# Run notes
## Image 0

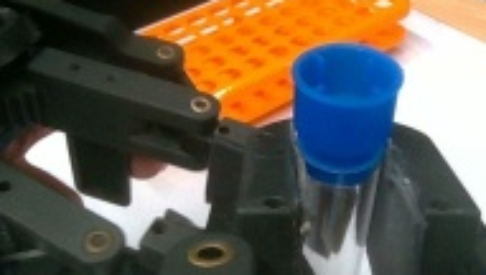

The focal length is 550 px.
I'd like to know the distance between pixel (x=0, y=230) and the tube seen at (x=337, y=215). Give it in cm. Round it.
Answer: around 7 cm
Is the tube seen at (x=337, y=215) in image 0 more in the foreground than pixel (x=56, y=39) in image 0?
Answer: yes
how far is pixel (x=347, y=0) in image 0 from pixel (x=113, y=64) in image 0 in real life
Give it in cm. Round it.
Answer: around 36 cm
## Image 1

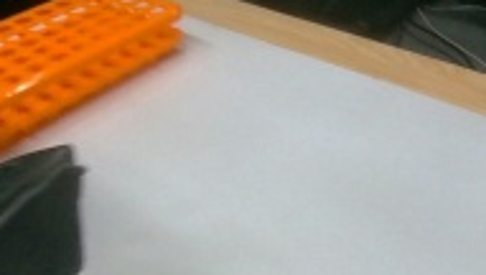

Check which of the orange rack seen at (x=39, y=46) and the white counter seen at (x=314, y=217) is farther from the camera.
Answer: the orange rack
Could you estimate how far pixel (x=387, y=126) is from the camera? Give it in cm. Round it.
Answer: around 44 cm
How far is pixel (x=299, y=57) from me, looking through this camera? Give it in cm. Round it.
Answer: around 54 cm
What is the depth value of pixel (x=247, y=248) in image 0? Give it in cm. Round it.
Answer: around 7 cm
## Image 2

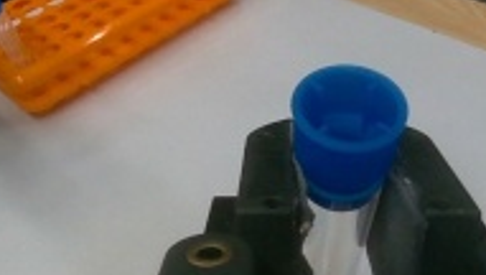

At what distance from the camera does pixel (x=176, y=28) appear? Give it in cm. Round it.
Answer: around 51 cm
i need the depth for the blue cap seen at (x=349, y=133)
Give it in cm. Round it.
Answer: around 9 cm
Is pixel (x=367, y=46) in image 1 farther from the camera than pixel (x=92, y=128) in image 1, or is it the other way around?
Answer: pixel (x=367, y=46) in image 1
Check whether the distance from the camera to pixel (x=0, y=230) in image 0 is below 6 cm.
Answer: no
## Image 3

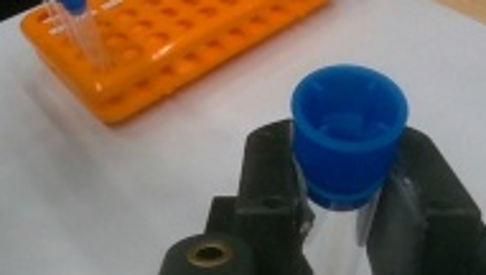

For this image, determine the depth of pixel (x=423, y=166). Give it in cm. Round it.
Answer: around 9 cm
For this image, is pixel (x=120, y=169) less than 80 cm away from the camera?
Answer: yes
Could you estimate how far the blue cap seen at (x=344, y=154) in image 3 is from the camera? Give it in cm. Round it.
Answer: around 8 cm
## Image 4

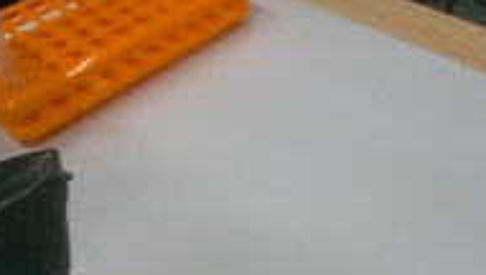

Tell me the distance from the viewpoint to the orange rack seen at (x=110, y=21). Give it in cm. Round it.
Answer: around 45 cm
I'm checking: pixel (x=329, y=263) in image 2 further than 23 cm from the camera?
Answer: no
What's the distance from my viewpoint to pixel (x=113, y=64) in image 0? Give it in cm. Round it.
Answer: around 15 cm
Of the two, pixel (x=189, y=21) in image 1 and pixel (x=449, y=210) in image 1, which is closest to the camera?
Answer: pixel (x=449, y=210) in image 1
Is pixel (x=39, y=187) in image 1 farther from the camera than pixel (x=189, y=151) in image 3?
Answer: no
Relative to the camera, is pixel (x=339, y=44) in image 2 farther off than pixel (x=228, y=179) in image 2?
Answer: yes
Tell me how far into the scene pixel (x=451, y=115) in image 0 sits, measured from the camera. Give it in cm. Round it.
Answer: around 42 cm
